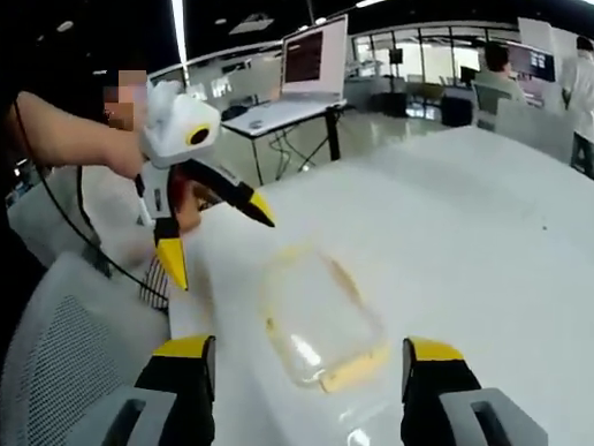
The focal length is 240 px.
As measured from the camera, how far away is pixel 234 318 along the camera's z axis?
27.3 centimetres

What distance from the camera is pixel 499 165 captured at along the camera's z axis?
49.0 cm

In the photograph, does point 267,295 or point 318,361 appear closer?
point 318,361

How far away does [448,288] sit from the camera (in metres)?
0.246

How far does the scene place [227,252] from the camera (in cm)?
38.4

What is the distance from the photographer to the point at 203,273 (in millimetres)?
352

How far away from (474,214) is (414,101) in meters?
4.454

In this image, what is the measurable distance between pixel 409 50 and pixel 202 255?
4.882 meters

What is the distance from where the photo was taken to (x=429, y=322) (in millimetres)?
217

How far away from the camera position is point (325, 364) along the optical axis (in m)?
0.207

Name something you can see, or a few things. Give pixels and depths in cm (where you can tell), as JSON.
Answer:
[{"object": "bare forearm", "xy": [69, 131]}, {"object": "yellow latch", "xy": [353, 371], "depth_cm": 18.7}, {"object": "laptop", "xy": [311, 62], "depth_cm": 60.4}]

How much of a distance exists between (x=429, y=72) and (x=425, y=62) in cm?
19.5

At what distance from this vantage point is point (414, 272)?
0.279 meters

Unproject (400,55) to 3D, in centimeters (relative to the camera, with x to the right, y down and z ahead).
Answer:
(187.1, -312.2, 344.1)

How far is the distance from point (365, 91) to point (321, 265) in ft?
15.997

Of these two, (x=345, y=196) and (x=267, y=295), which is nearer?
(x=267, y=295)

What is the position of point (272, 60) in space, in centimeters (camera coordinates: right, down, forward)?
(-49.9, -318.5, 399.5)

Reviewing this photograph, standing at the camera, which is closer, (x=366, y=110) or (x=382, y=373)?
(x=382, y=373)
